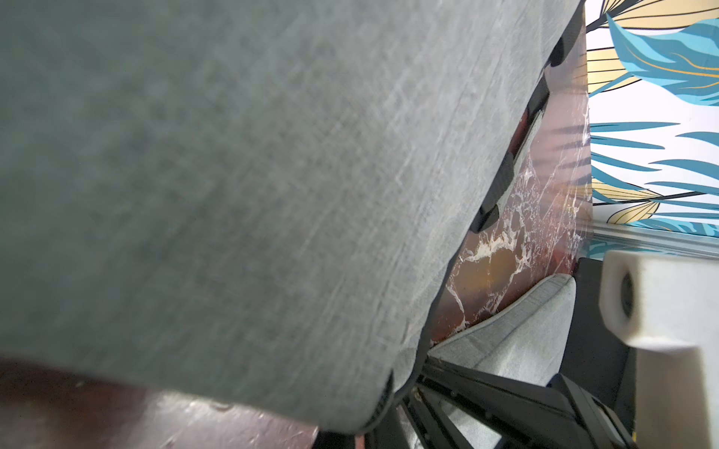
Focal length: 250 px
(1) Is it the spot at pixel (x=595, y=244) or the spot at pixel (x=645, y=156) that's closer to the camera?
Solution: spot at pixel (x=645, y=156)
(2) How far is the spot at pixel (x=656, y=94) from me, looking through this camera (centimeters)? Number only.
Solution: 36.6
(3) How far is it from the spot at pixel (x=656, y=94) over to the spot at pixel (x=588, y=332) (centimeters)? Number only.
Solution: 39.1
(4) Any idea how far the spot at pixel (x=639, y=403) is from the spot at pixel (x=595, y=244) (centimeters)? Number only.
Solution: 77.2
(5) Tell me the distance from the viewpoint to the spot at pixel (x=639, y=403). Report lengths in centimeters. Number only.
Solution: 10.3
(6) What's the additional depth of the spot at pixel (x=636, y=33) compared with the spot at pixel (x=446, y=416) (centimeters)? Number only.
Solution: 18.6
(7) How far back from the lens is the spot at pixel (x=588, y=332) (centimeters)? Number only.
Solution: 48.3
